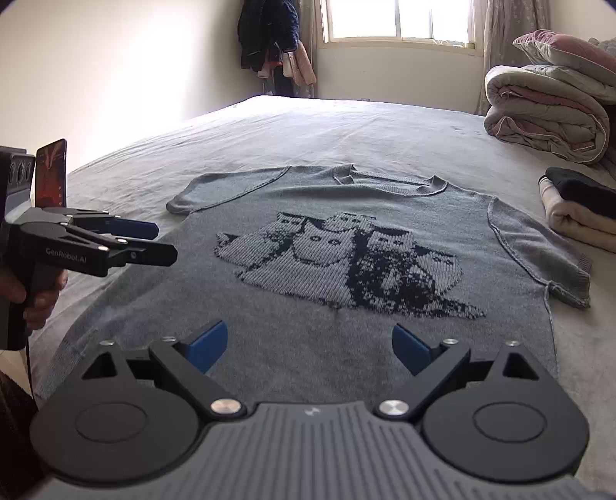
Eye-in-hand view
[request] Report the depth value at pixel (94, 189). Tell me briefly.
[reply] Pixel (94, 189) is at a depth of 60 centimetres.
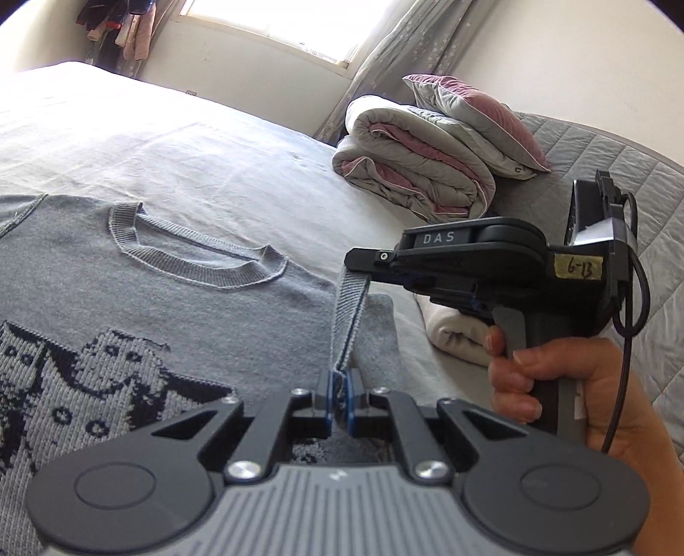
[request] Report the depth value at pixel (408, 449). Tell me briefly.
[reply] Pixel (408, 449) is at a depth of 7 centimetres.
